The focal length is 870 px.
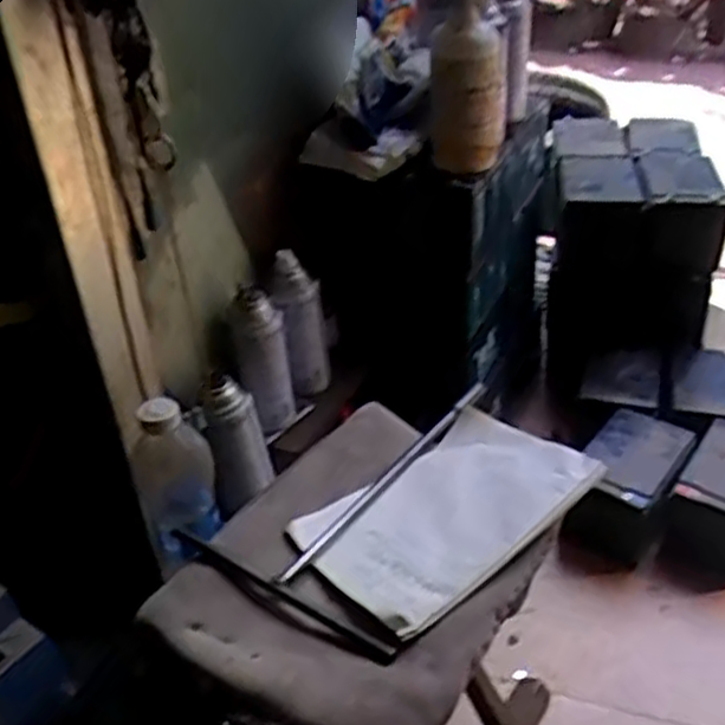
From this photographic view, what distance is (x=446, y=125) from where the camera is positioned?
889mm

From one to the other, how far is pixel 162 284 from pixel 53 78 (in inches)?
8.49

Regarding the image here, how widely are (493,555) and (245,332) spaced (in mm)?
369

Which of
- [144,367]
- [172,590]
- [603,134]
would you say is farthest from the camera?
[603,134]

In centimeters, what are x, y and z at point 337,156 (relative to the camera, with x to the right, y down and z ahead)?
(-2.6, -22.0, 93.1)

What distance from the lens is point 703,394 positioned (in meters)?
1.063

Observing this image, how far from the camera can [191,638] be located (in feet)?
1.954

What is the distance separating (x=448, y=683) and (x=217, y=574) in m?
0.186

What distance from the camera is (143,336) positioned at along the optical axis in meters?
0.754

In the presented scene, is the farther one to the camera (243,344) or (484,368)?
(484,368)

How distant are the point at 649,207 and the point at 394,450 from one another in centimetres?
52.4

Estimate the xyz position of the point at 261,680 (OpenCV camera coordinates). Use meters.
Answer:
(-0.065, 0.206, 0.564)

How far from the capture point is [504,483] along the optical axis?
67.2cm

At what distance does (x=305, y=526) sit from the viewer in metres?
0.669

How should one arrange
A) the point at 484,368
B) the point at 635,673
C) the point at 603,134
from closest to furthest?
the point at 635,673, the point at 484,368, the point at 603,134

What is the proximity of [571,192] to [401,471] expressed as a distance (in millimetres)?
532

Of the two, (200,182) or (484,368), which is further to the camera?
(484,368)

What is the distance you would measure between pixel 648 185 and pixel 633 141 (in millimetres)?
194

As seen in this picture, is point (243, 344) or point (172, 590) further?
point (243, 344)

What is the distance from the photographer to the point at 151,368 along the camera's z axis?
778 millimetres

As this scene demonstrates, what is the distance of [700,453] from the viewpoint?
3.365 ft

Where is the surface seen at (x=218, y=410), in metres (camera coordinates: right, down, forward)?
(-0.138, 0.046, 0.832)

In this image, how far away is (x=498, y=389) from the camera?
1.174 metres
